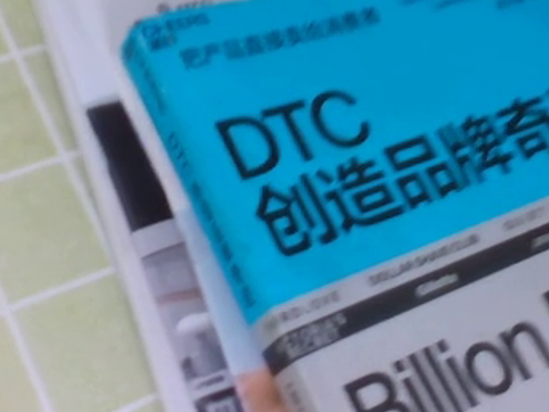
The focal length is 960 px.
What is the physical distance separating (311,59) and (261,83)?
2.2 centimetres

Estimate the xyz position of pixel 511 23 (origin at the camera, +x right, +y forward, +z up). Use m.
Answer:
(0.090, 0.358, 0.069)

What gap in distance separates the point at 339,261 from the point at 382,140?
0.160ft

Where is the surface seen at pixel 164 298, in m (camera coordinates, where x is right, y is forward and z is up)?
(-0.035, 0.313, -0.030)

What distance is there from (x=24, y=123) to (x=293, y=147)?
0.11 metres

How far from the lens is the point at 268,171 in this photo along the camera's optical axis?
0.31 metres

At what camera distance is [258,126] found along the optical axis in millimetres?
313

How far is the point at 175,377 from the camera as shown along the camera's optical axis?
0.31 m

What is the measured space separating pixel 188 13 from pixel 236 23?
0.055ft

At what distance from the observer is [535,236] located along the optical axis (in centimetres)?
31.9

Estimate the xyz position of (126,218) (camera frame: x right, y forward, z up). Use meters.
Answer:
(-0.049, 0.323, -0.004)

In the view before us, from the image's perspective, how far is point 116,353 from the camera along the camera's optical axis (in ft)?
1.08

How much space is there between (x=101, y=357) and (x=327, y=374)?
86 millimetres

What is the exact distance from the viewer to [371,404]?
282mm

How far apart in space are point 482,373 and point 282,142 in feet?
0.32

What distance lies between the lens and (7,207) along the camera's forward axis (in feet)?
1.13

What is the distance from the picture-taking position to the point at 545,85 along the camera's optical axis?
34.8cm

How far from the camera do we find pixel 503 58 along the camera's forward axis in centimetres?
35.0
